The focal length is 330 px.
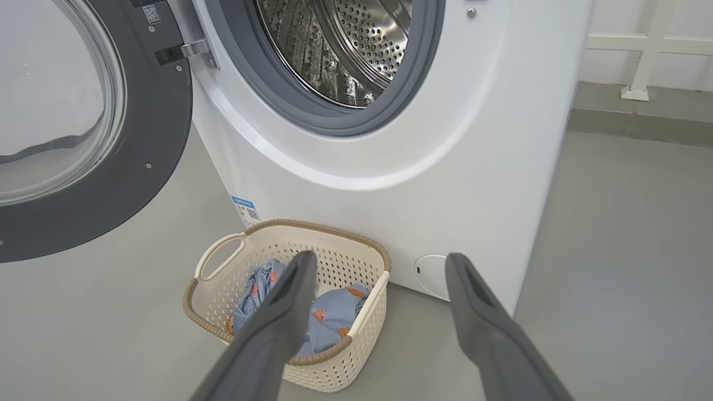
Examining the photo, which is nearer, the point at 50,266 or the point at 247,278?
the point at 247,278

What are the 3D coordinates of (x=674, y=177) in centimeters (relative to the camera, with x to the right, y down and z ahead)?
(74.4, -5.5, 72.2)

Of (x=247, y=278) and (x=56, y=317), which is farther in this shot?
(x=56, y=317)

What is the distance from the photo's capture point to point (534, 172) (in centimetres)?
32.3

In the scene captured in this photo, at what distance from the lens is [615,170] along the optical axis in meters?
0.78

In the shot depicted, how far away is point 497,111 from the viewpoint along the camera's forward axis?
309 millimetres

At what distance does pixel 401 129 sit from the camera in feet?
1.33

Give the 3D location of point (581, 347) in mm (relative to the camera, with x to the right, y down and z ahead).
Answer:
(324, 213, 453)

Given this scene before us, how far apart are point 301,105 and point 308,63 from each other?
0.10 metres

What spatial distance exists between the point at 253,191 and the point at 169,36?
285 mm

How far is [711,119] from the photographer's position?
0.78 meters

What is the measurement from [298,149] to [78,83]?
28.3cm

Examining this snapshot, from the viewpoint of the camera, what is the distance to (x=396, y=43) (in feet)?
2.14

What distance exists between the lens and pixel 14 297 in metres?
0.76

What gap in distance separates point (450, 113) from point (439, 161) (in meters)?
0.06

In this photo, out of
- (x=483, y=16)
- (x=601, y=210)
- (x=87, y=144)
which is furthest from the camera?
(x=601, y=210)

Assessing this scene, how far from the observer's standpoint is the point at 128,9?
0.40 m
